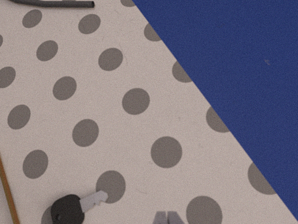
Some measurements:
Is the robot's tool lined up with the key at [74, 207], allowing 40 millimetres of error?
No
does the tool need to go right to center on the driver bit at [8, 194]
No
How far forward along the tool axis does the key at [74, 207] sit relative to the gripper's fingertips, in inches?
2.1 inches
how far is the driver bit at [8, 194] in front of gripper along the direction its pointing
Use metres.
0.068 metres
